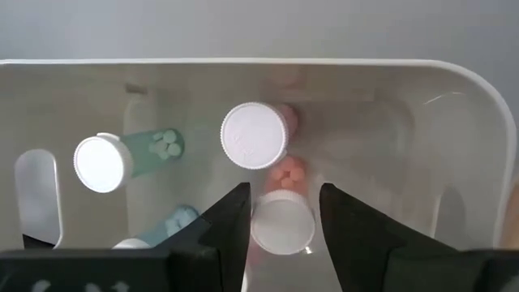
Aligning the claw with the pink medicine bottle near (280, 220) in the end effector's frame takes 0.3 cm to the left and 0.5 cm down.
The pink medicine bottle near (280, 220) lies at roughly 10.1 cm from the camera.
